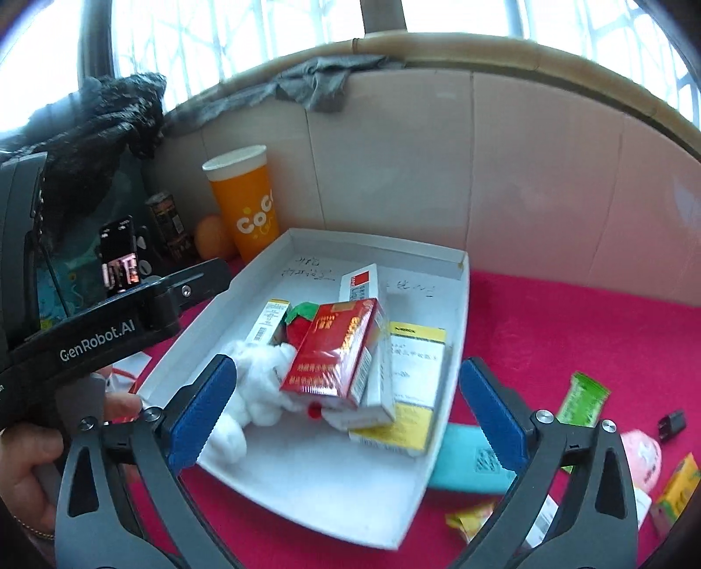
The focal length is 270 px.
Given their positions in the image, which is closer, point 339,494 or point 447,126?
point 339,494

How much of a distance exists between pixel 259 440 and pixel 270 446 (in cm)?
1.1

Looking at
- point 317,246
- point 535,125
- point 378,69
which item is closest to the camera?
point 535,125

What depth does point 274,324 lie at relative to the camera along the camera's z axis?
23.7 cm

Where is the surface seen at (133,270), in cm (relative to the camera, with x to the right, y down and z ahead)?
(-27.9, -2.1, 27.2)

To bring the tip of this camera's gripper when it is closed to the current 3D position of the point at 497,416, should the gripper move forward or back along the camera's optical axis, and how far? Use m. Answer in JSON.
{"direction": "back", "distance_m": 0.057}

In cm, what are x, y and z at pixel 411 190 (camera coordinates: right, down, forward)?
(7.6, -11.4, 30.0)

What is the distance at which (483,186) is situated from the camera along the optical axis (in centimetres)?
26.3

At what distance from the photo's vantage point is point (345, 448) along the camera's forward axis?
18.1cm

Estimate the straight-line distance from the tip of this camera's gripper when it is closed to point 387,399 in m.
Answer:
0.054

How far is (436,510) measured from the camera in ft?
0.438

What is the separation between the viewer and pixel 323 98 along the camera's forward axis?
0.240 metres

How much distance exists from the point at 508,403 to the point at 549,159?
28.2 cm

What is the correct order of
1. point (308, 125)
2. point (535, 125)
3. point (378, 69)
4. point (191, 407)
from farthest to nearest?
1. point (308, 125)
2. point (378, 69)
3. point (535, 125)
4. point (191, 407)

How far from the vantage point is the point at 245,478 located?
163mm

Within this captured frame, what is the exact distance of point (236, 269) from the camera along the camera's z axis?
0.383 metres

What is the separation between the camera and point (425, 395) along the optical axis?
7.26 inches

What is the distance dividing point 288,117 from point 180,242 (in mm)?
283

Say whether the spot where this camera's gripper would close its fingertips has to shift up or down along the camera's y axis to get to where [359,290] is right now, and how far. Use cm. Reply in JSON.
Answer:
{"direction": "up", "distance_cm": 3.3}

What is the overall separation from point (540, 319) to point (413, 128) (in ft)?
0.845

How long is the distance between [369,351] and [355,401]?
3.7 cm

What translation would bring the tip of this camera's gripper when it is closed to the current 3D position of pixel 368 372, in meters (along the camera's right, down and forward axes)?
(0.013, 0.020, 0.041)

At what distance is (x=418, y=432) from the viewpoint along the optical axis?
0.538ft

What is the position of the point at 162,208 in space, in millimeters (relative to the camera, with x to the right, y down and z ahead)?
(-304, -128, 357)

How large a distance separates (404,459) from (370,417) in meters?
0.052

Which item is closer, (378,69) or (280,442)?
(280,442)

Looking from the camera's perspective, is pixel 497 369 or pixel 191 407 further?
pixel 497 369
